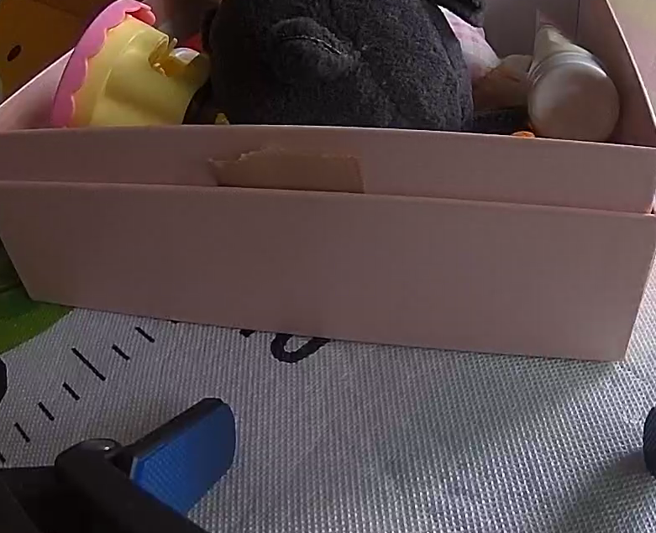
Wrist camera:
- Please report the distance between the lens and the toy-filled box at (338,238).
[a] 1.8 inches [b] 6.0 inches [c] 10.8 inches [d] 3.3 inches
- b
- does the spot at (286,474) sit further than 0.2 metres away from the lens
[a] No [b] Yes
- a
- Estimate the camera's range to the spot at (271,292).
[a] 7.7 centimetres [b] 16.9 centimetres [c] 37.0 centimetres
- b
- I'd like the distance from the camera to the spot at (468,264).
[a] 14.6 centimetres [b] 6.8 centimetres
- a
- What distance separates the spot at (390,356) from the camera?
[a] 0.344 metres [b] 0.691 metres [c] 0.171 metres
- c
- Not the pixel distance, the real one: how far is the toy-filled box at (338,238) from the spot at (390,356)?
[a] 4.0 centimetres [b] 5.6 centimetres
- a
